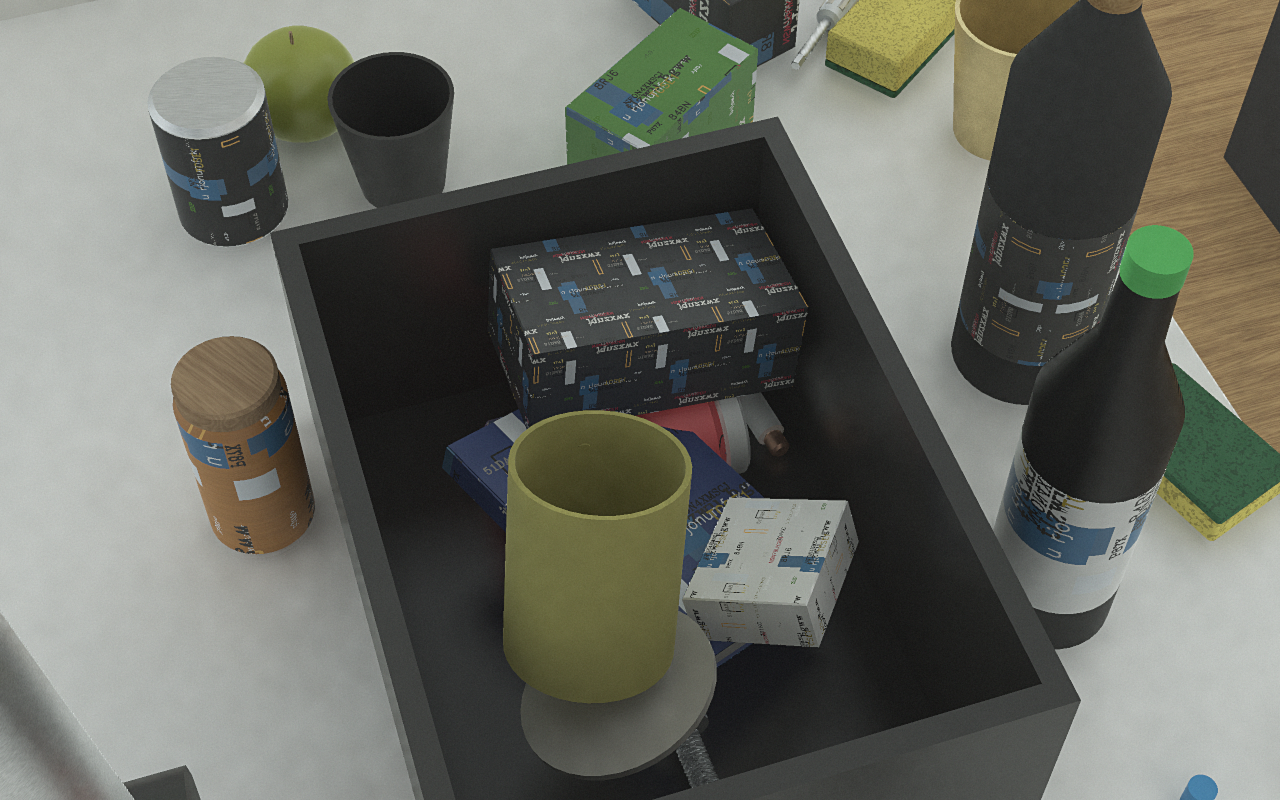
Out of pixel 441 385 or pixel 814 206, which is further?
pixel 441 385

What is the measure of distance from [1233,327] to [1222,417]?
132.4 centimetres

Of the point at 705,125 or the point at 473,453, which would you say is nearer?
the point at 473,453

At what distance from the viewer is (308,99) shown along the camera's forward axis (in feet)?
4.12

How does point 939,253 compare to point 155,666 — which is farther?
point 939,253

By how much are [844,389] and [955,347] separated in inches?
6.54

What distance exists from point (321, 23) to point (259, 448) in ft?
1.57

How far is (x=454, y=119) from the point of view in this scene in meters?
1.32

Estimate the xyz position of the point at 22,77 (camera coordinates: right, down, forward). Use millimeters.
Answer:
(-448, -234, 1349)

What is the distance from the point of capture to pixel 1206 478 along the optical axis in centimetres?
110.8

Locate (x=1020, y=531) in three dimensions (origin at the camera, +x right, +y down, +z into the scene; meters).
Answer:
(0.205, 0.071, 1.001)

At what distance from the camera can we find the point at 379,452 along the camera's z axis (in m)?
1.15

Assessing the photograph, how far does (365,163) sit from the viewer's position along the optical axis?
48.28 inches

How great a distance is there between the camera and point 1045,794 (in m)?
1.01

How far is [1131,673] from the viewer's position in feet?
3.47

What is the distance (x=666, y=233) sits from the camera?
3.547 ft

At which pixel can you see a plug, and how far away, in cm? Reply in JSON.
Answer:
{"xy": [764, 423], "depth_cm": 113.8}

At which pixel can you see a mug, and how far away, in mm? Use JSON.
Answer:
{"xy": [593, 568], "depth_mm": 852}

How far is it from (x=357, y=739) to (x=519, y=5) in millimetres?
611
